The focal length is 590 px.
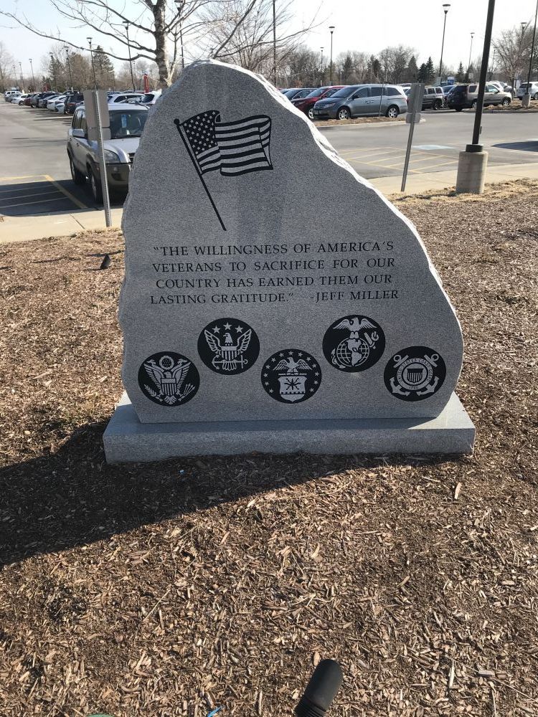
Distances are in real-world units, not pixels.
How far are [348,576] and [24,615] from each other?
5.27 ft

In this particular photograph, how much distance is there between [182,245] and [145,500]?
61.0 inches

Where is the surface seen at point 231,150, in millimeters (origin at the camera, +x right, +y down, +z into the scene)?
(-212, -1170, 3340)

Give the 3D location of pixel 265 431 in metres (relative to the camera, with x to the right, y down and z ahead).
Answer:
(-0.03, 0.48, 3.89)

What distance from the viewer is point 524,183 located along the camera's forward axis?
529 inches

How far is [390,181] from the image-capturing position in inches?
579

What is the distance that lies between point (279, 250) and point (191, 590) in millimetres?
1962

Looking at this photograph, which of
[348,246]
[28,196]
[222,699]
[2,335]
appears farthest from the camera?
[28,196]

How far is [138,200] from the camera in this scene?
135 inches

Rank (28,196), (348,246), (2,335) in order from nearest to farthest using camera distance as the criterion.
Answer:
(348,246) < (2,335) < (28,196)

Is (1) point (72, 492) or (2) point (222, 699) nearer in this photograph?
(2) point (222, 699)

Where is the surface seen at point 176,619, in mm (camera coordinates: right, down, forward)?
(-440, 1244, 2828)

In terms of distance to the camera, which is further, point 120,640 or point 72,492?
point 72,492

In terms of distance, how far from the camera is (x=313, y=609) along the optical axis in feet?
9.38

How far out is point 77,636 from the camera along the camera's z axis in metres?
2.76

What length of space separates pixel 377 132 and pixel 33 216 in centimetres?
1954

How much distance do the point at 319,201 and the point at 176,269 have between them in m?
0.94

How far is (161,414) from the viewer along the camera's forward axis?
156 inches

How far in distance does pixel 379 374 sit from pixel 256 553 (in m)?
1.42

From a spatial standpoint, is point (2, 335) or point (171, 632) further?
point (2, 335)

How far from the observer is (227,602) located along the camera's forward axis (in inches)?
114

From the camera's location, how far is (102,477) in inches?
149

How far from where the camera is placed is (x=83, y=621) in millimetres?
2824
